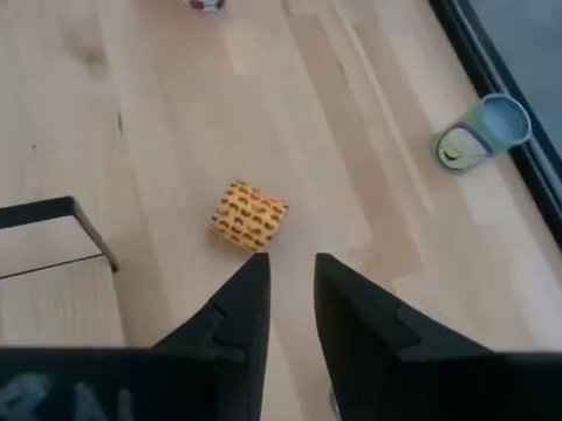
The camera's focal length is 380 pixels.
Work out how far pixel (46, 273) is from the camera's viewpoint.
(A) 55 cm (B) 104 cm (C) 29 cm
C
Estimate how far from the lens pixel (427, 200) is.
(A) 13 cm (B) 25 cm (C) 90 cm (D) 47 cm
D
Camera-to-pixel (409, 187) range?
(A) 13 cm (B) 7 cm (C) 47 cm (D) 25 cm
C
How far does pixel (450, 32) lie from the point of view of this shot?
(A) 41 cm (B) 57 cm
B
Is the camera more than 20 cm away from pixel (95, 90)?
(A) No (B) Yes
B
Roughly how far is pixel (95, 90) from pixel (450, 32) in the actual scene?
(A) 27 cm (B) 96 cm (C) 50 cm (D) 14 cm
C
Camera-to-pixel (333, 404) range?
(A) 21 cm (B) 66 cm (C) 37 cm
C
